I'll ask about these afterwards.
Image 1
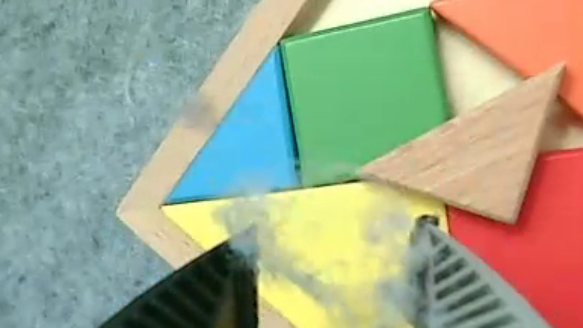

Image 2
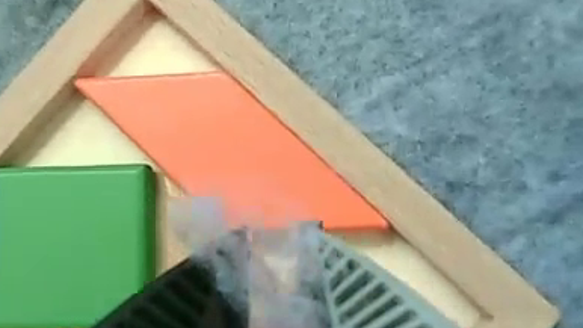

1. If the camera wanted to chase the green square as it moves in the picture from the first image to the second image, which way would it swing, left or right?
left
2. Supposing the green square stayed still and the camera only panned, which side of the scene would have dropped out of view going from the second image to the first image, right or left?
right
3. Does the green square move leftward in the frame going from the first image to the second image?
yes
